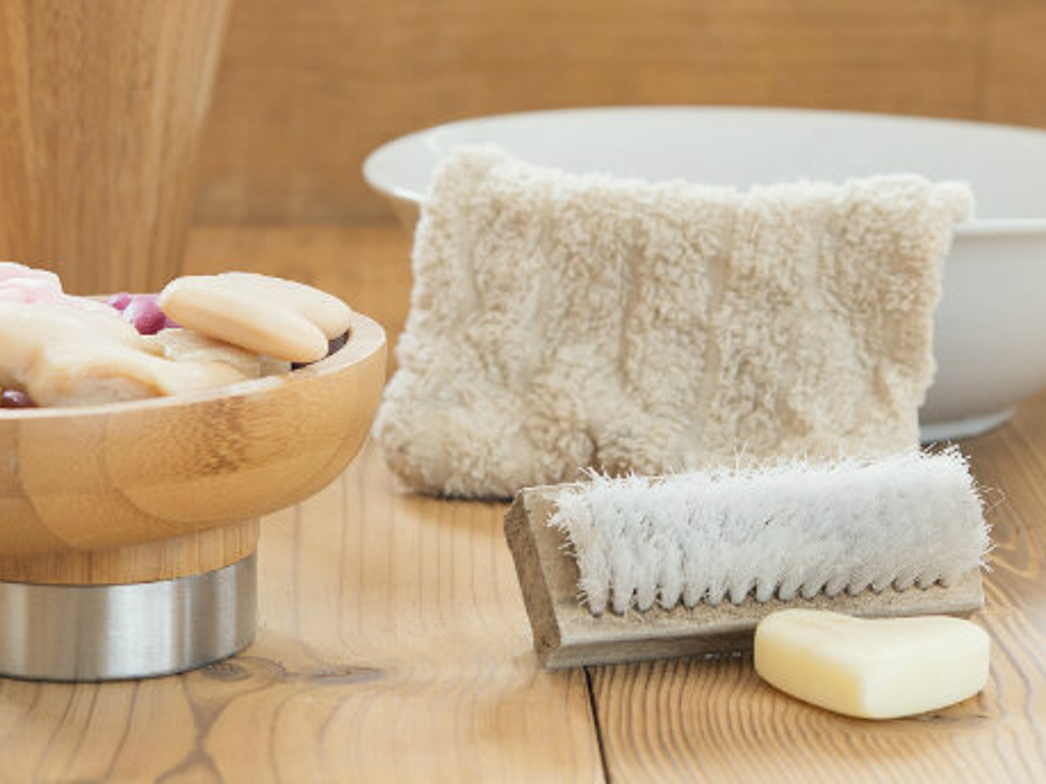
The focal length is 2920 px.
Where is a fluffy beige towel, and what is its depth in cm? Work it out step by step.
Position in the image: (659, 322)
Edges: (399, 349), (937, 295)
Size in pixels = sqrt((937 - 399)**2 + (349 - 295)**2) = 541 px
Physical size ~ 13.4 cm
Depth = focal length * physical size / size in pixels = 2920 * 13.4 / 541 = 72.3 cm
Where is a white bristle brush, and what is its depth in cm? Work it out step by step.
Position in the image: (744, 554)
Edges: (520, 577), (985, 527)
Size in pixels = sqrt((985 - 520)**2 + (577 - 527)**2) = 468 px
Physical size ~ 9.8 cm
Depth = focal length * physical size / size in pixels = 2920 * 9.8 / 468 = 61.1 cm
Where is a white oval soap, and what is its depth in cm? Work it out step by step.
Position in the image: (871, 662)
Edges: (755, 655), (985, 668)
Size in pixels = sqrt((985 - 755)**2 + (668 - 655)**2) = 230 px
Physical size ~ 4.7 cm
Depth = focal length * physical size / size in pixels = 2920 * 4.7 / 230 = 59.7 cm
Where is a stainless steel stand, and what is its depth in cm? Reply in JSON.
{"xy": [83, 623], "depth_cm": 59.6}
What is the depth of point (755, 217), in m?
0.717
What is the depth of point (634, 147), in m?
0.924
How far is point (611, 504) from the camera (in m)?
0.609
